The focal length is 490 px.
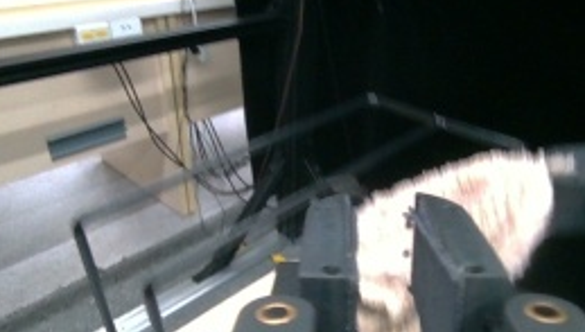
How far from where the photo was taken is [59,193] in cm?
186.6

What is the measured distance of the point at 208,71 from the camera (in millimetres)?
1593

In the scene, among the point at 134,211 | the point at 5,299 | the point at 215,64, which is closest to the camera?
the point at 5,299

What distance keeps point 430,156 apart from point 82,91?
933 millimetres

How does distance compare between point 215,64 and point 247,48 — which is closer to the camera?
point 247,48

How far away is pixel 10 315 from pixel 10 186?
706 mm

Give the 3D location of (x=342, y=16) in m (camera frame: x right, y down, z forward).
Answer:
(0.134, -0.392, 1.327)

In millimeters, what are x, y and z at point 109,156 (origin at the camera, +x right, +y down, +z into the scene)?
(-719, -31, 2015)

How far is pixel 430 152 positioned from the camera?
1.257m

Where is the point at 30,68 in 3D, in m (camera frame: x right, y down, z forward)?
(-0.458, -0.168, 0.916)

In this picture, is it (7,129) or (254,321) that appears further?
(7,129)

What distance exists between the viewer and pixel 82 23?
4.167ft

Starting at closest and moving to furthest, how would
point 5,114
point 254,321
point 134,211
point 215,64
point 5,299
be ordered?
point 254,321, point 5,114, point 5,299, point 215,64, point 134,211

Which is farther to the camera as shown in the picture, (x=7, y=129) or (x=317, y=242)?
(x=7, y=129)

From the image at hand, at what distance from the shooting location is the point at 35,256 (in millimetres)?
1553

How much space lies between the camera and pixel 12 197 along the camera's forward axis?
1840 mm

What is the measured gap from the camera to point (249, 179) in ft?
6.253

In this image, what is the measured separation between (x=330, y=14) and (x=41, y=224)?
1.175 metres

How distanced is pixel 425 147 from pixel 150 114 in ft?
2.668

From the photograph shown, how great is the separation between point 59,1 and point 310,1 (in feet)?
1.960

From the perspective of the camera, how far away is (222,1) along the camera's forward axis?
1517 millimetres

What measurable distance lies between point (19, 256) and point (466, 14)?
1.450 meters

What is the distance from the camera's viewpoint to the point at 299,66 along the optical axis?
1.318m
